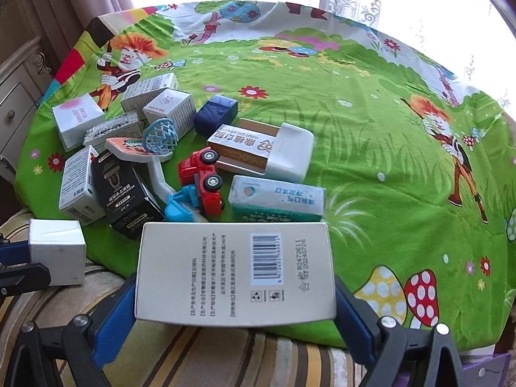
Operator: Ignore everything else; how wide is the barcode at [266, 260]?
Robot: Somewhere near 1.4 cm.
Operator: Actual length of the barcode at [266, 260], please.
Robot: 2.4 cm, roughly.
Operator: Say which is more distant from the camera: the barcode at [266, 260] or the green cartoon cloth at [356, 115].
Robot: Looks like the green cartoon cloth.
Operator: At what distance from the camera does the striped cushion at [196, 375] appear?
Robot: Somewhere near 9.6 cm.
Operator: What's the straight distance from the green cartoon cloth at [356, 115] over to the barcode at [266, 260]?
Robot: Best guess: 24.8 cm.
